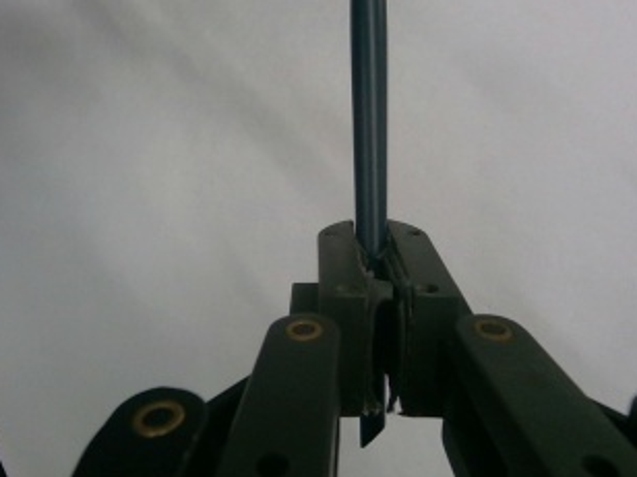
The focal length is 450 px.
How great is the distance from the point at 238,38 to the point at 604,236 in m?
0.205

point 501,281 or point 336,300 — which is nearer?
point 336,300

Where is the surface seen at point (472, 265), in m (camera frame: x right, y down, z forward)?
(0.065, 0.011, 0.188)

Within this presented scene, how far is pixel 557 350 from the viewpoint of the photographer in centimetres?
17.4

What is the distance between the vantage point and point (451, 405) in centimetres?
7.5

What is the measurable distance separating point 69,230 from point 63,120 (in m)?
0.061

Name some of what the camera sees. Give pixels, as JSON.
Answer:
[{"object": "dark handle", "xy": [369, 116]}]

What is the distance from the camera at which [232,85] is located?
0.228 m

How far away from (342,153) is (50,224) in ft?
0.439

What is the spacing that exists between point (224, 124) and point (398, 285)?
160mm

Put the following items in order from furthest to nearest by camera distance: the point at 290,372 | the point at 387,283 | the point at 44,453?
the point at 44,453 → the point at 387,283 → the point at 290,372

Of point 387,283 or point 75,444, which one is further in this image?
point 75,444

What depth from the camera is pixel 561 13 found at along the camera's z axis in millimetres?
247

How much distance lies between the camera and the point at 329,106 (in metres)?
0.222

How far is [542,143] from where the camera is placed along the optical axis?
213 mm

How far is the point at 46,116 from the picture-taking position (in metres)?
0.222

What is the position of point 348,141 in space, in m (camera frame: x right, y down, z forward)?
(0.014, -0.046, 0.214)

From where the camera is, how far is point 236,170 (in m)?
0.208
